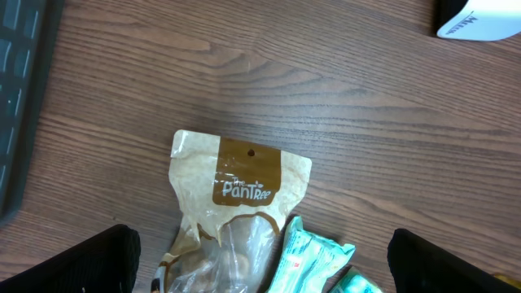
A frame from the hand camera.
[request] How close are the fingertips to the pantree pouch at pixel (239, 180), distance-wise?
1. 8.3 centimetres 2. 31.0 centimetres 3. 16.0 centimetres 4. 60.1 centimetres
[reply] 3
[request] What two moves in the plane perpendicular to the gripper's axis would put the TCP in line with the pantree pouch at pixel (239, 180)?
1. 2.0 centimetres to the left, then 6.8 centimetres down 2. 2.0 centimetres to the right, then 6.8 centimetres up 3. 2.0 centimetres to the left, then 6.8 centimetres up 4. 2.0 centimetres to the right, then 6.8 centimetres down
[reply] 1
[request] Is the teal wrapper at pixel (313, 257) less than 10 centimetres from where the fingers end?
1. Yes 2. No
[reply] 2
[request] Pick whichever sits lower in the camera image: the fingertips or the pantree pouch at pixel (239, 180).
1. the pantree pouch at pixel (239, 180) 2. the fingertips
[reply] 2
